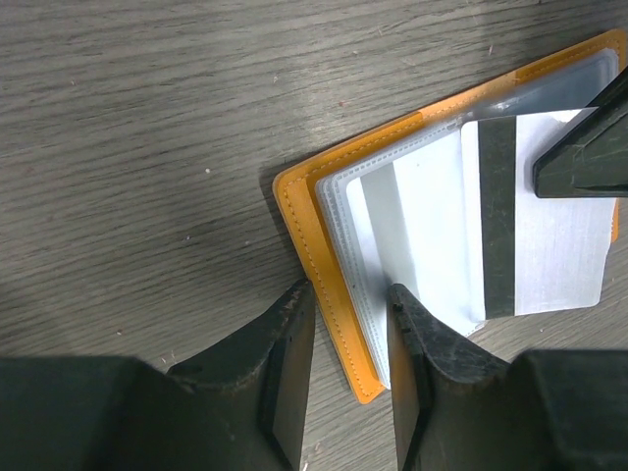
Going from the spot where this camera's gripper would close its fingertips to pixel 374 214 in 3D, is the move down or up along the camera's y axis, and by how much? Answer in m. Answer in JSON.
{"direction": "up", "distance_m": 0.026}

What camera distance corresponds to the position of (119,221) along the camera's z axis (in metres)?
0.122

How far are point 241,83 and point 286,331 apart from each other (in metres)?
0.070

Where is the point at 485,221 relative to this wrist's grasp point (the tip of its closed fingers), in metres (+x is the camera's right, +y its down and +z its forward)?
(0.052, -0.024, 0.006)

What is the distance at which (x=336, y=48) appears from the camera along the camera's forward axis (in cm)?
12.7

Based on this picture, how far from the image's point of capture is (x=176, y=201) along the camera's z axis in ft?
0.412

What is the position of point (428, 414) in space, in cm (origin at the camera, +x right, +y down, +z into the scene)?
(1.7, 2.6, 6.0)

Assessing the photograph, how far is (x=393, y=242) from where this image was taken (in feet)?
0.474

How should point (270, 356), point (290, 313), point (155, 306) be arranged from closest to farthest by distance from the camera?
point (270, 356) → point (290, 313) → point (155, 306)

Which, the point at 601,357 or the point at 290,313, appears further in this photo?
the point at 290,313

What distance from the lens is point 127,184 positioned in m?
0.120

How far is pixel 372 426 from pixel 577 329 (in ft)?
0.443

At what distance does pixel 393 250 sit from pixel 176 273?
0.071 metres

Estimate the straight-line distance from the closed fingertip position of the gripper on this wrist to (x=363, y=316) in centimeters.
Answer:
1.3

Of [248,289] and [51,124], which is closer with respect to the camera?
[51,124]

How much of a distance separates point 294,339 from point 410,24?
0.104 m

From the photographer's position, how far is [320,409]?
17.5 centimetres

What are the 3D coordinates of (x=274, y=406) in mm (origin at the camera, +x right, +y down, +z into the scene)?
(-7, 30, 74)

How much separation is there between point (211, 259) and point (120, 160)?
1.51 inches

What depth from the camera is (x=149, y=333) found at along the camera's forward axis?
0.136 m

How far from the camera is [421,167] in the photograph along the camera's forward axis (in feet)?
0.457

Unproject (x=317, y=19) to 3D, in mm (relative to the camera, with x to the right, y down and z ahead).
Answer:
(1, -62, 122)

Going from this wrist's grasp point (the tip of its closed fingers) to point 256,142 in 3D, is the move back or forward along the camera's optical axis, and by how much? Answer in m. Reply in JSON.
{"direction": "back", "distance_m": 0.021}

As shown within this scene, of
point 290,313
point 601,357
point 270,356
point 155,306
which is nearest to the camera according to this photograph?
point 601,357

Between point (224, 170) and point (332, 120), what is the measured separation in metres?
0.037

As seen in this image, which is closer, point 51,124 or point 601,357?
point 601,357

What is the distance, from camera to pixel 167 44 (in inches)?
4.38
